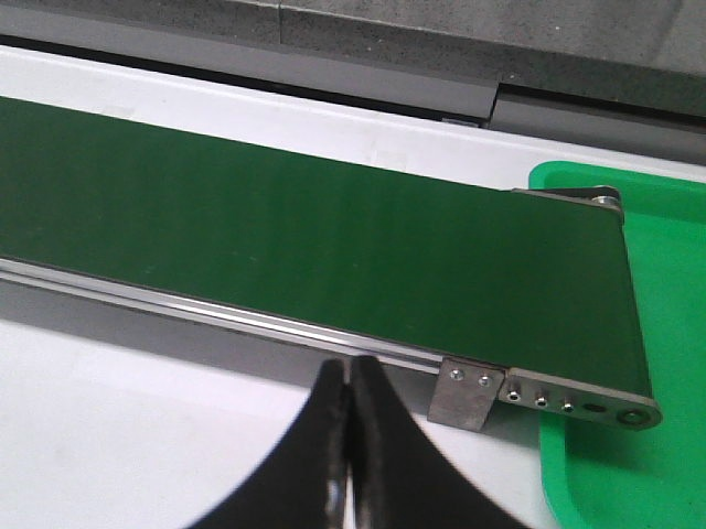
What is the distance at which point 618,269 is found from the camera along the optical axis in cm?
34.5

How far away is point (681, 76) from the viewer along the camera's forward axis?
47.7 cm

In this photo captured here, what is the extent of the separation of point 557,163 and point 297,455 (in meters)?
0.46

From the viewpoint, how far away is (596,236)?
0.36 metres

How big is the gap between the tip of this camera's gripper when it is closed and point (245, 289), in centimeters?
21.0

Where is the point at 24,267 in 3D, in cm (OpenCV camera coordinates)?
(-18.9, 0.9, 31.9)

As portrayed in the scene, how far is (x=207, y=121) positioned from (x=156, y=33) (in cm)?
12.0

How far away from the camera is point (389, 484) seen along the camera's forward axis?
0.07m

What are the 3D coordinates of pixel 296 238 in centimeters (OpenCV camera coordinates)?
(-3.4, -0.8, 34.7)

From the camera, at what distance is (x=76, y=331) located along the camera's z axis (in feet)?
1.21

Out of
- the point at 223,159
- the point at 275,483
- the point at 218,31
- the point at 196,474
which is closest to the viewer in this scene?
the point at 275,483

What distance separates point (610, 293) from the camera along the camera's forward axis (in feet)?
1.08

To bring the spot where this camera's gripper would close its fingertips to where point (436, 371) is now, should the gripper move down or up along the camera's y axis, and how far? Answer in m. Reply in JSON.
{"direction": "down", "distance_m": 0.035}

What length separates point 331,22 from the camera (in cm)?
51.5

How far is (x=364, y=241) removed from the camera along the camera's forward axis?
0.35 m

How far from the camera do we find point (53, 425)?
1.064ft

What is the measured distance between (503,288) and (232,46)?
39.5 centimetres

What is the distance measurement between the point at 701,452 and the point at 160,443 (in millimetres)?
326

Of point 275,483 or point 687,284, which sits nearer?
point 275,483

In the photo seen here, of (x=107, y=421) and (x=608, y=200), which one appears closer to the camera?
(x=107, y=421)

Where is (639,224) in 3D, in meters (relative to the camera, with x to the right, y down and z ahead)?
(0.251, -0.024, 0.473)

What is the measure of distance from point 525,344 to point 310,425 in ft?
0.79

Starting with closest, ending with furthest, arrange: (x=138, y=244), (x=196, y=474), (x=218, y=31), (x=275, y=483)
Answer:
(x=275, y=483) → (x=196, y=474) → (x=138, y=244) → (x=218, y=31)

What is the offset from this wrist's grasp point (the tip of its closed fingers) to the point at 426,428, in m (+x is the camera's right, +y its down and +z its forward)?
(0.045, 0.078, 0.222)

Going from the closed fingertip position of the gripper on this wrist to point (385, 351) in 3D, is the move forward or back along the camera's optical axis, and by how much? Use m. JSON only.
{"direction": "forward", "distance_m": 0.183}

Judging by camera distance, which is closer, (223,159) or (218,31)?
(223,159)

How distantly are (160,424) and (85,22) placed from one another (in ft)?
1.51
